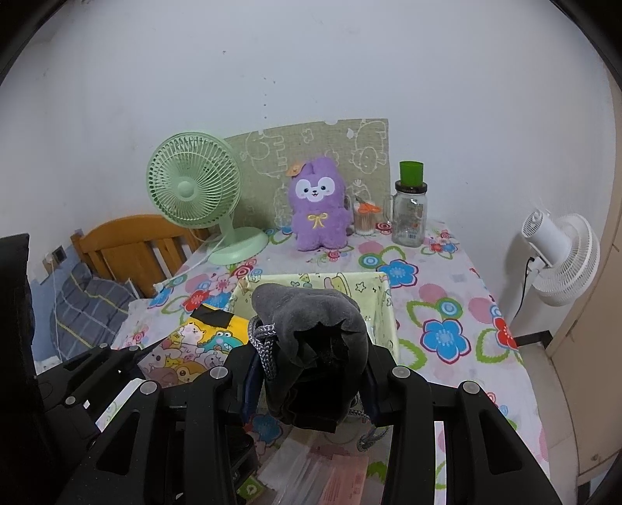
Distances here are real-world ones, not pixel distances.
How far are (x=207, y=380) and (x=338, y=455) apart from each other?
21.7cm

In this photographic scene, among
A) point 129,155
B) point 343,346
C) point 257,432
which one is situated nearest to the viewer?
point 343,346

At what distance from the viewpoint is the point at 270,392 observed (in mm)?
94

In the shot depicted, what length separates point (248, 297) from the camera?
0.33 meters

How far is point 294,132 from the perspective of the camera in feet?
1.76

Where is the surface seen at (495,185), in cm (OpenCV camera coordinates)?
(53.9, -23.2, 50.6)

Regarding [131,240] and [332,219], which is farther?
[131,240]

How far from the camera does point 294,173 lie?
552 mm

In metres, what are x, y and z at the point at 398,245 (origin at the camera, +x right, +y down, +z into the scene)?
(0.205, -0.046, 0.523)

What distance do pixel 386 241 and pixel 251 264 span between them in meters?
0.32

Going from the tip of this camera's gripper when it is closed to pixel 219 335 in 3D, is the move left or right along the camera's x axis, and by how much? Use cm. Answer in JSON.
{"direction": "left", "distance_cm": 5.8}

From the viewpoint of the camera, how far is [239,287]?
310 millimetres

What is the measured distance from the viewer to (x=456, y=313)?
0.33m

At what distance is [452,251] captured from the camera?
0.47 meters

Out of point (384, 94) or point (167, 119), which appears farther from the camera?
point (167, 119)

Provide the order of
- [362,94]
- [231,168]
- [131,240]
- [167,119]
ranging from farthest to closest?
[131,240]
[167,119]
[362,94]
[231,168]

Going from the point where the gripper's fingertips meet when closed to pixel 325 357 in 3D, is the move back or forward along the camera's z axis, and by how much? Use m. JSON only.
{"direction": "back", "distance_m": 0.038}

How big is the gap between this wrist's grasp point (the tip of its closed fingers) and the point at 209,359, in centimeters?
6.2

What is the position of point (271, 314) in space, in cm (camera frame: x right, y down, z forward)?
(-1.5, 2.0, 9.6)

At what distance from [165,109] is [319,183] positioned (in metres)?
0.53

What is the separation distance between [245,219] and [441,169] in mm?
578

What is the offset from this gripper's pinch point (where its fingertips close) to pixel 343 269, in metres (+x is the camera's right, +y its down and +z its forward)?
(0.069, -0.029, 0.351)

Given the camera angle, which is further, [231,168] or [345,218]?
[345,218]

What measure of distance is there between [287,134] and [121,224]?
73.2 centimetres

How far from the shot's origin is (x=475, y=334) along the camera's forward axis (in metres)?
0.29

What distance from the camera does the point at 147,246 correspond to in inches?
30.61

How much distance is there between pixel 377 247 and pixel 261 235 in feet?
0.97
